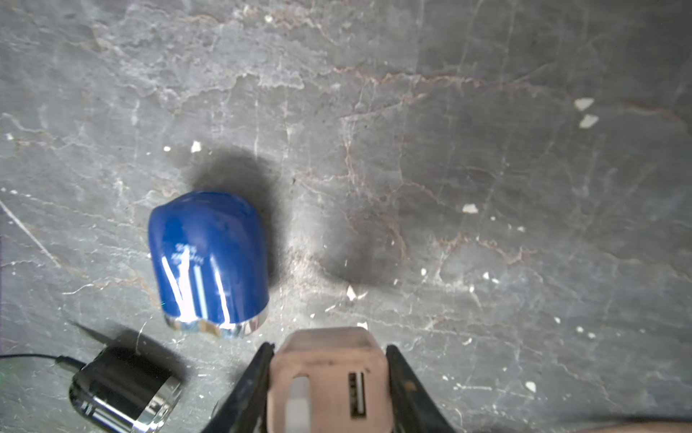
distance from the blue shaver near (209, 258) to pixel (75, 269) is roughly 5.4 inches
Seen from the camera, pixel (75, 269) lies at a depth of 6.6 inches.
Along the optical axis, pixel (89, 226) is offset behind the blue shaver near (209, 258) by 1.7 inches.
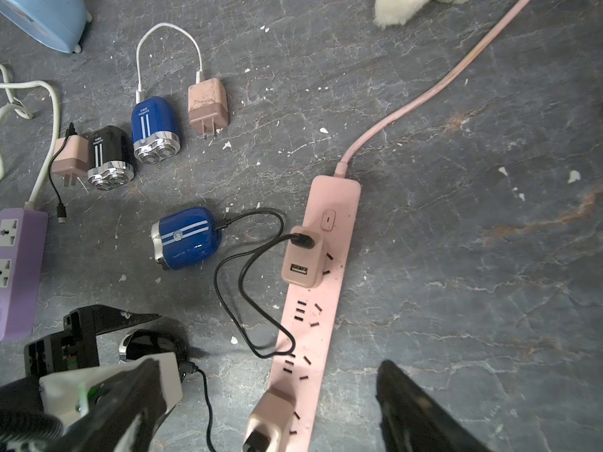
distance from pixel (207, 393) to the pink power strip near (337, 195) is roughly 9.0 inches
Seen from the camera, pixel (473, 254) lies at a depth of 9.4 inches.
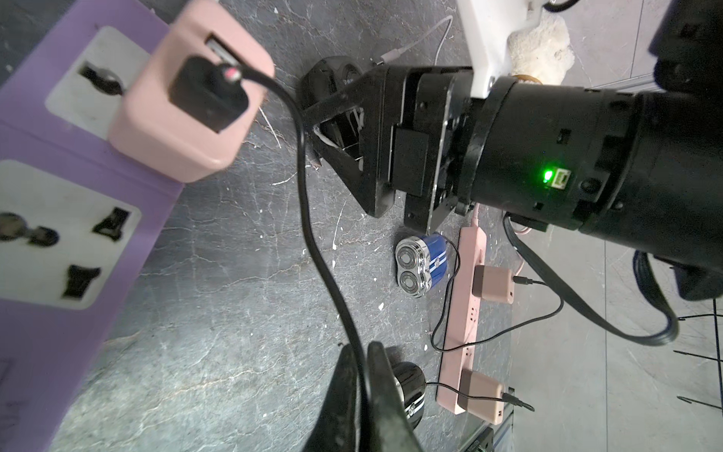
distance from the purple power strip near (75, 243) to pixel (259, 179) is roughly 3.4 inches
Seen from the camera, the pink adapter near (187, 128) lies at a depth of 2.5 inches.
